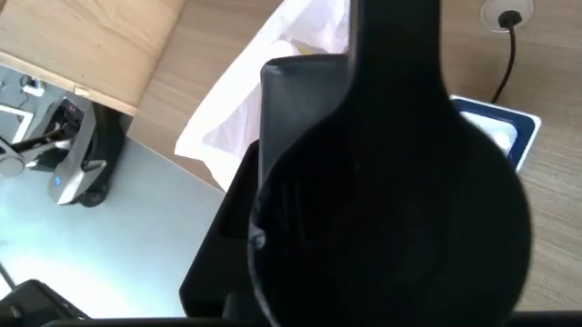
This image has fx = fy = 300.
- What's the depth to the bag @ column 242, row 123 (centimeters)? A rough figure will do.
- 41 cm
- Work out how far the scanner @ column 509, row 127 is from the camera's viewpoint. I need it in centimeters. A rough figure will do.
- 30 cm
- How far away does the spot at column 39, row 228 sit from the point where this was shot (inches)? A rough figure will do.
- 73 in
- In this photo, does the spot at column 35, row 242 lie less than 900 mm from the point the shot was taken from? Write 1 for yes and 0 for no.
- 0
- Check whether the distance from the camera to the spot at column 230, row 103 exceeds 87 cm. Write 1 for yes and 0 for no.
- 0
